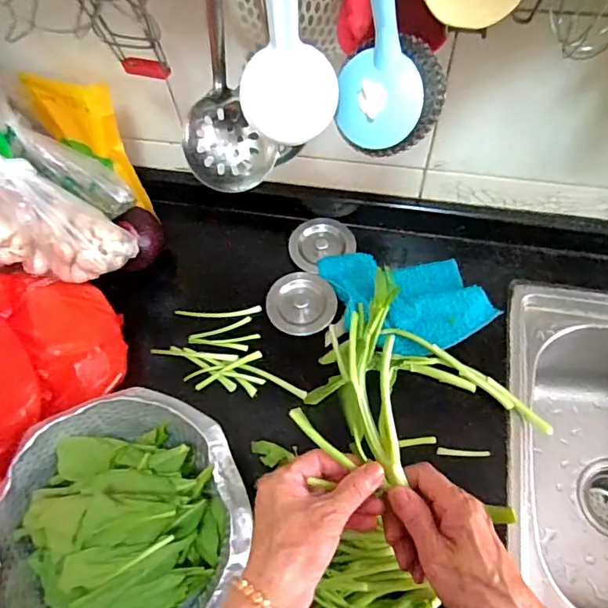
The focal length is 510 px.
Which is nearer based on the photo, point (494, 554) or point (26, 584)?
point (494, 554)

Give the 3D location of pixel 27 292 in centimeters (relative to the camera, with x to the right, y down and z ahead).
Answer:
(-31.1, -1.3, 57.5)

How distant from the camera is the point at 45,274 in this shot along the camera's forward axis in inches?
22.54

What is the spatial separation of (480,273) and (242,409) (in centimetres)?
34.6

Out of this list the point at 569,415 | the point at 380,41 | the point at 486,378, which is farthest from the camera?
the point at 569,415

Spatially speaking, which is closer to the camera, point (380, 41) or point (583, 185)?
point (380, 41)

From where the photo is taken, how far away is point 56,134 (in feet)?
1.962

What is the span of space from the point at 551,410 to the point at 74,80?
2.670 feet

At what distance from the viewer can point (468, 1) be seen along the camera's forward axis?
31.2 cm

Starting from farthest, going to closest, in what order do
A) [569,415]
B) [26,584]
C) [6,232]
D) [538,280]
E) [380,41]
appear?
[569,415]
[538,280]
[6,232]
[26,584]
[380,41]

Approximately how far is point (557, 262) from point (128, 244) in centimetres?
54.4

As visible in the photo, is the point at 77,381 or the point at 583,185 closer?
the point at 77,381

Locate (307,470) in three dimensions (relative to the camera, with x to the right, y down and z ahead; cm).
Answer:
(0.3, 12.9, 39.8)

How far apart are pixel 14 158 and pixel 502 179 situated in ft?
1.774

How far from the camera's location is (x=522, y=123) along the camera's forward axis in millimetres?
561

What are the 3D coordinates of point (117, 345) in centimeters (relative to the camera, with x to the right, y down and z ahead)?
(-21.7, 4.9, 59.4)

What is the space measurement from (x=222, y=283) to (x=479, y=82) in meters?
0.428

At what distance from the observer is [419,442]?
0.571m

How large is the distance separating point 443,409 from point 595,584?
365mm

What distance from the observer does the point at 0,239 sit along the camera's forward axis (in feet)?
1.743

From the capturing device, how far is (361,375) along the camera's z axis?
40.0 cm

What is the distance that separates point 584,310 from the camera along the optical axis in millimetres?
668

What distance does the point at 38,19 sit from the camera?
0.459 meters
